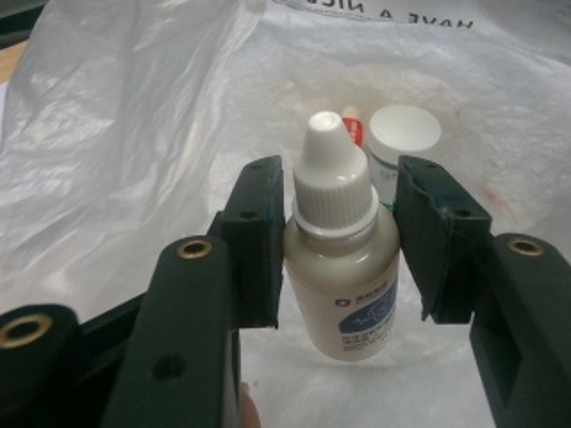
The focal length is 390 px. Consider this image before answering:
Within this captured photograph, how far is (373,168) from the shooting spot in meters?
0.23

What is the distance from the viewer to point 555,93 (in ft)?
0.97

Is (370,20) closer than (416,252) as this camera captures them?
No

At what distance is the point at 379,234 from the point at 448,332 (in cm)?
12.0

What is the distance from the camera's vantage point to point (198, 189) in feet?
0.84

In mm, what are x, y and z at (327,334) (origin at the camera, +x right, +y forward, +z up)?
(13, 121, -38)

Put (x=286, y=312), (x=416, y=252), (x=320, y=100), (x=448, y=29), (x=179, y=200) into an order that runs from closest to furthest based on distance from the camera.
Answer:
(x=416, y=252) → (x=286, y=312) → (x=179, y=200) → (x=320, y=100) → (x=448, y=29)

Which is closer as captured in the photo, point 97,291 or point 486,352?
point 486,352

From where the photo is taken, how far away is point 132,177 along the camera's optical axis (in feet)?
0.88

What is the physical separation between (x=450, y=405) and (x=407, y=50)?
0.980 ft

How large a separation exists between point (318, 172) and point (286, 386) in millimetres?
127

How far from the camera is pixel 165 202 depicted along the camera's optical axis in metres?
0.25

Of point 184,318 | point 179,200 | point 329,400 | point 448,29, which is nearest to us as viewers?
point 184,318

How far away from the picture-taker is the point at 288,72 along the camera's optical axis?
0.33 metres

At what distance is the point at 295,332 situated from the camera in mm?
196

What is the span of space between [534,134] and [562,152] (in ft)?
0.08

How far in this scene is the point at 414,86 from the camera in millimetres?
317

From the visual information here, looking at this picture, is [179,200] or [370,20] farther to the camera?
[370,20]

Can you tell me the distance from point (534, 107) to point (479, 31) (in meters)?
0.11

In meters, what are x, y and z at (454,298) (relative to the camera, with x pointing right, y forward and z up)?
(0.036, 0.081, -0.018)

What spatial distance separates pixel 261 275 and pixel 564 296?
56mm

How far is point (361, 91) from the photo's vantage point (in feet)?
1.03

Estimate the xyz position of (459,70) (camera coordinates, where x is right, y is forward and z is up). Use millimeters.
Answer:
(153, 327, 127)
